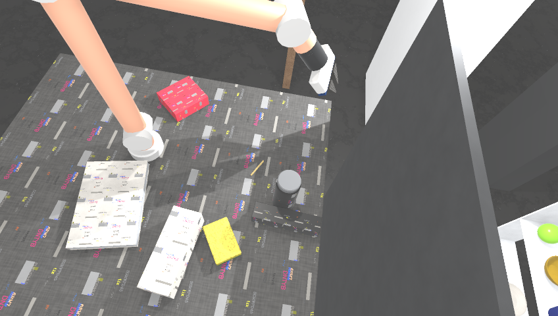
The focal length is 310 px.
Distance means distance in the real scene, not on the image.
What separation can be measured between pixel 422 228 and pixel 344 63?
6.763 ft

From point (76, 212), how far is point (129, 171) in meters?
0.161

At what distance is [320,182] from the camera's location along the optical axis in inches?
36.63

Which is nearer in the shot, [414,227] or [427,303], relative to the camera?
[427,303]

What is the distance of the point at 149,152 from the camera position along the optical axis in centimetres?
88.7

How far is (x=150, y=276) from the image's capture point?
27.76 inches

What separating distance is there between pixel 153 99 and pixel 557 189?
8.301 ft

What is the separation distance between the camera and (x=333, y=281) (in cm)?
125.8

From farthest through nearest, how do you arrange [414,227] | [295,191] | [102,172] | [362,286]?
[362,286]
[102,172]
[295,191]
[414,227]

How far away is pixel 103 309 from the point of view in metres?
0.721

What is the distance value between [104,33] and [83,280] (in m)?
2.242

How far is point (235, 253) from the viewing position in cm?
78.3

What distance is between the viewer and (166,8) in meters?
0.547

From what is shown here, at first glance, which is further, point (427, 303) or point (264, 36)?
point (264, 36)

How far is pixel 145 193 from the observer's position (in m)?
0.863

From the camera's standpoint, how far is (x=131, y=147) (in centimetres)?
84.2

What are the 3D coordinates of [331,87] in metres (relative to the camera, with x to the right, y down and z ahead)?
(0.133, -0.180, 0.798)

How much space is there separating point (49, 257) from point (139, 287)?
26.7 centimetres

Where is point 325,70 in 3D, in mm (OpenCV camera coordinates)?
(113, -214, 764)

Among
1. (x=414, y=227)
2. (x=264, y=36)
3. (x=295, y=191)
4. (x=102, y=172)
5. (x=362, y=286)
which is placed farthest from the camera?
(x=264, y=36)

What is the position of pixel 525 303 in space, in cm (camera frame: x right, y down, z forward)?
(112.5, 66.5, 143.2)

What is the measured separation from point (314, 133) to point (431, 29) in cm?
43.0
